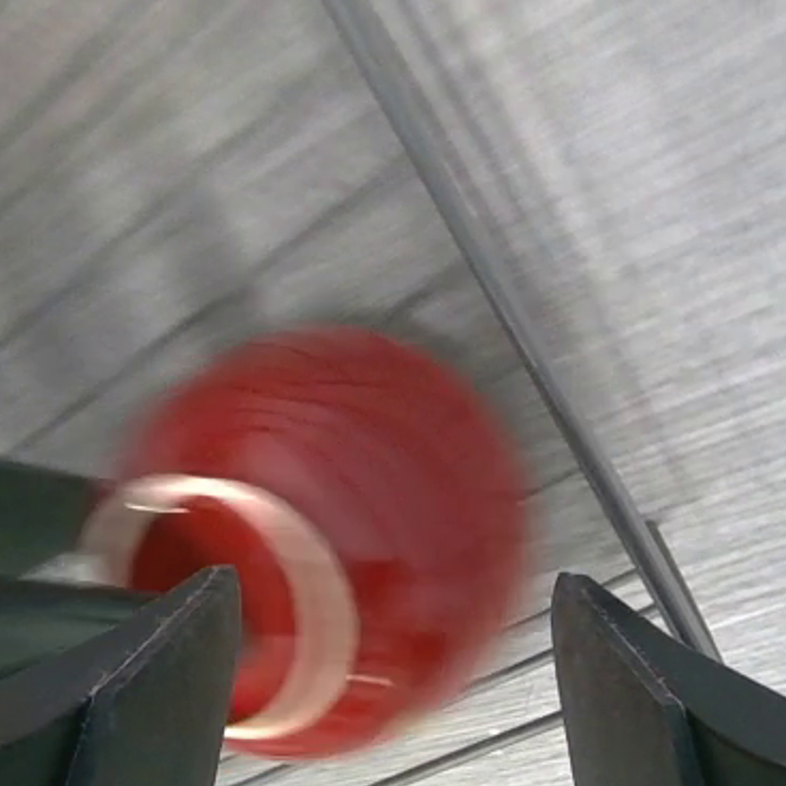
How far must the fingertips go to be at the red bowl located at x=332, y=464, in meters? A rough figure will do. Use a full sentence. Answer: Distance from the claw tips to the red bowl located at x=332, y=464 is estimated at 0.04 m.
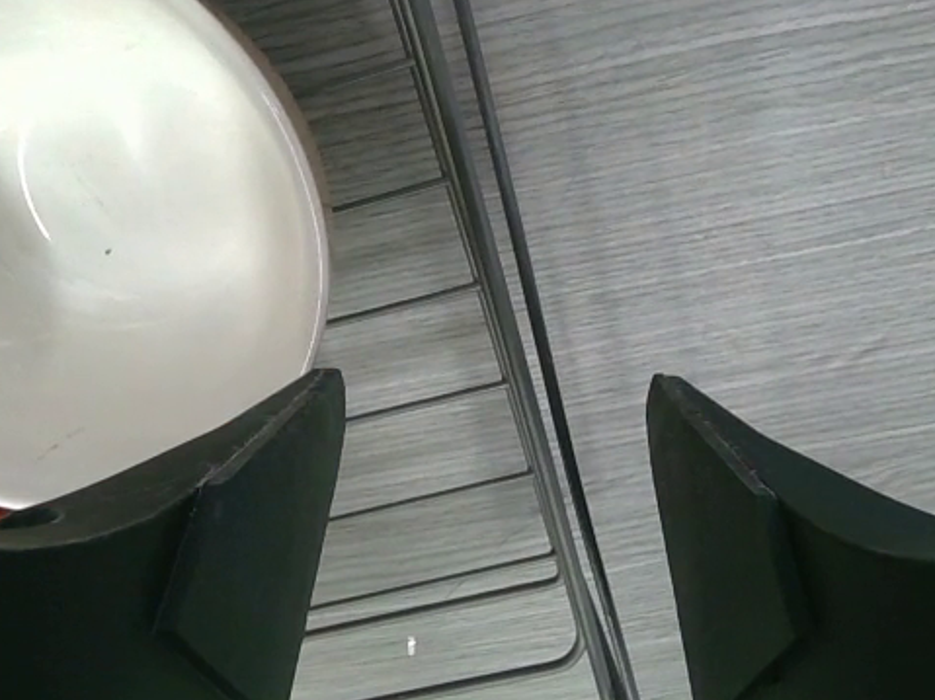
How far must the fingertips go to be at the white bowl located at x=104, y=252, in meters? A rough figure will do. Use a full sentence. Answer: Distance from the claw tips to the white bowl located at x=104, y=252 is estimated at 0.10 m.
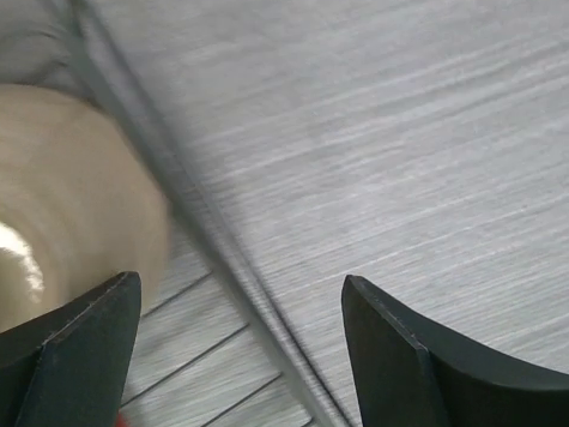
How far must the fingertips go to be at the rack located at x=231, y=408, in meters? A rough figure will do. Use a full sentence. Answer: Distance from the claw tips to the rack located at x=231, y=408 is estimated at 0.12 m.
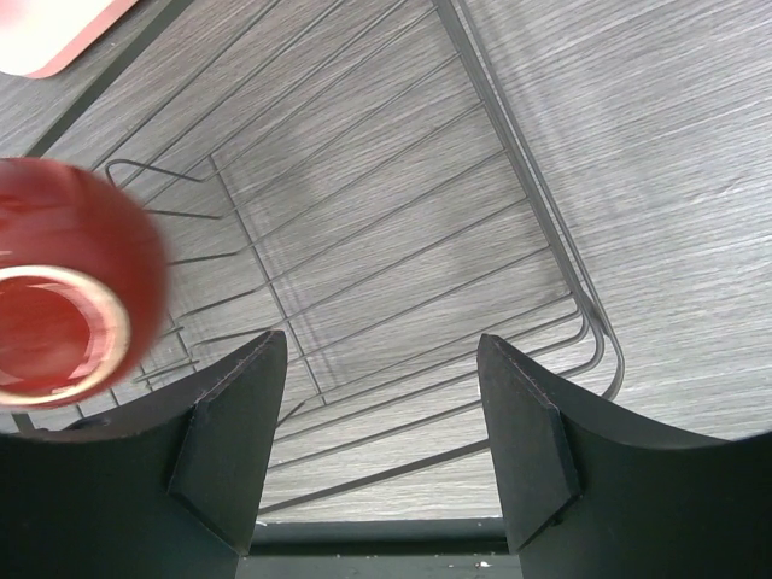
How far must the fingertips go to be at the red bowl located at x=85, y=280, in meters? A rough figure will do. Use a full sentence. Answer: Distance from the claw tips to the red bowl located at x=85, y=280 is estimated at 0.12 m.
